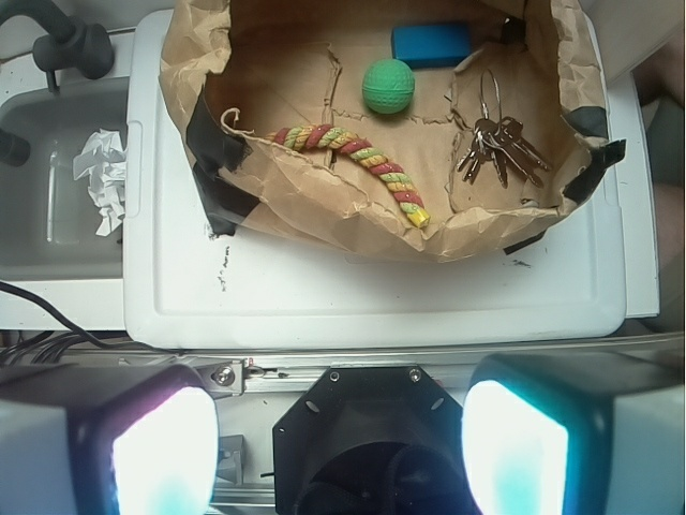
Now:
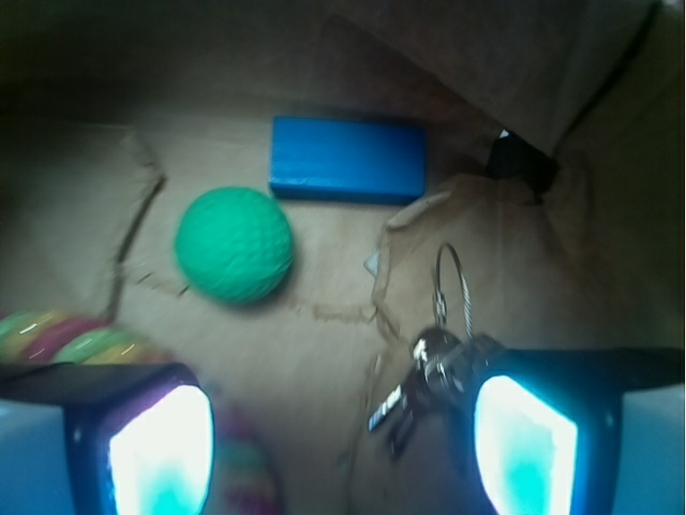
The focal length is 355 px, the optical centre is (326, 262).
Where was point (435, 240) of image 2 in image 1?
[478, 78]
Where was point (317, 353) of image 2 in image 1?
[427, 139]
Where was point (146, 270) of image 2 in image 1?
[342, 110]
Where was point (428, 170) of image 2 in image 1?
[470, 45]
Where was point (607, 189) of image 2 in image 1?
[543, 28]
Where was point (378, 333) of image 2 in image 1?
[456, 125]
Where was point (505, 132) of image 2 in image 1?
[507, 19]
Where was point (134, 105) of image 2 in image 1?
[320, 33]
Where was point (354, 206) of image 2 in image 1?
[435, 68]
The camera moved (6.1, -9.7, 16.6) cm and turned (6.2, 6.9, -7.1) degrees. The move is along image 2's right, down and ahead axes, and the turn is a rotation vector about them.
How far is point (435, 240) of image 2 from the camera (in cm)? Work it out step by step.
Match in image 1: (478, 78)
Lens distortion: too large to triangulate
Depth by eye ≈ 14.7 cm
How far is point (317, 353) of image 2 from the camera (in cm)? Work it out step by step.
Match in image 1: (427, 139)
Lens distortion: small
Corrected for the turn = (427, 139) rotated by (-6.2, -6.9, 7.1) degrees = (391, 193)
Shift in y = 193 - 353 = -160 px
Pixels from centre = 193 - 262 = -69 px
Depth = (focal length * move down - pixels from centre * move ahead) / shift = (355 * (-9.7) - (-69) * 16.6) / (-160) = (-3443.5 - (-1145.4)) / (-160) = -2298.1 / (-160) = 14.4 cm
